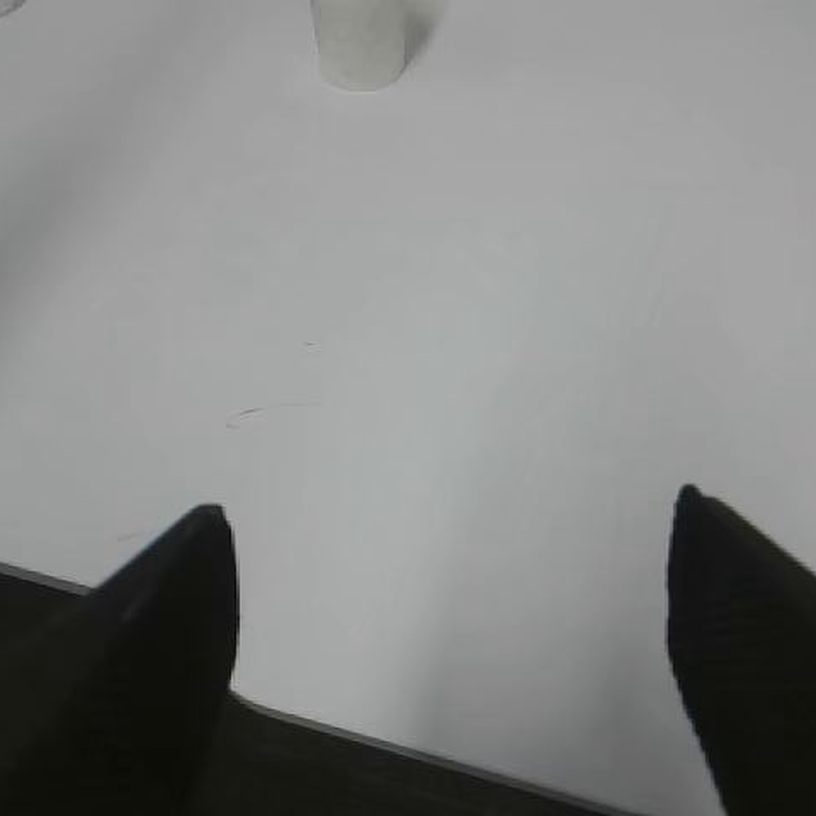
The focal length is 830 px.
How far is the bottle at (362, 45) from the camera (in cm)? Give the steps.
True size ≈ 5.3 cm
Endpoints: (318, 45), (405, 45)
Apparent size = 405 - 318 = 87 px
Distance from the camera = focal length * true size / apparent size = 830 * 5.3 / 87 = 50.6 cm
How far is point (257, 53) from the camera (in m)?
0.543
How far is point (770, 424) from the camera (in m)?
0.395
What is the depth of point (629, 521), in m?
0.364
